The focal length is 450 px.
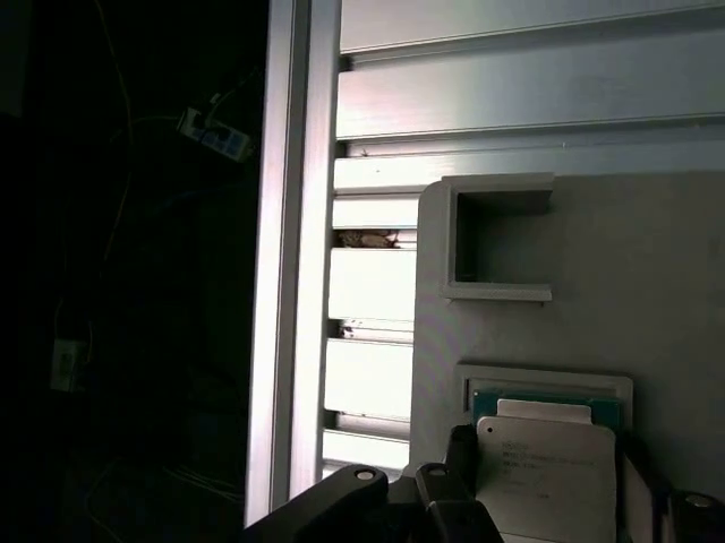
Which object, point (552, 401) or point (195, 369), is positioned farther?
point (195, 369)

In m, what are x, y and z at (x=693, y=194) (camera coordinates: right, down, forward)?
(0.100, -0.026, 0.133)

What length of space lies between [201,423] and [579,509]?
1141 millimetres

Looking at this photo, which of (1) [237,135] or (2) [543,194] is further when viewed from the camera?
(1) [237,135]

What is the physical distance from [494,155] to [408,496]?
4.54 inches

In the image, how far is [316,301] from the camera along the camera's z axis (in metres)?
0.171

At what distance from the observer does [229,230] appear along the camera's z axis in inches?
44.54

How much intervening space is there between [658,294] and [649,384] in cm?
2.7

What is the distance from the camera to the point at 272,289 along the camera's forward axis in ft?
0.572

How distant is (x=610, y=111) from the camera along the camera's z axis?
14.5 centimetres

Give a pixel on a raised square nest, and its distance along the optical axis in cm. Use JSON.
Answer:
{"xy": [543, 378], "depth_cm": 14.4}

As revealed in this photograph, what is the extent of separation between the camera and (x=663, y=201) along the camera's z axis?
135 mm

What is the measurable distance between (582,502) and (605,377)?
0.147 feet

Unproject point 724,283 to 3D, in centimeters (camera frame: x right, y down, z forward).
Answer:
(10.5, 0.1, 12.7)

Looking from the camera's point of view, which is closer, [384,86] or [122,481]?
[384,86]

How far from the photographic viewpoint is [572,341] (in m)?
0.143

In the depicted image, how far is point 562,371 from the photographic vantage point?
5.67 inches

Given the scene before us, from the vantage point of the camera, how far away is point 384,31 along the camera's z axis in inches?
6.66
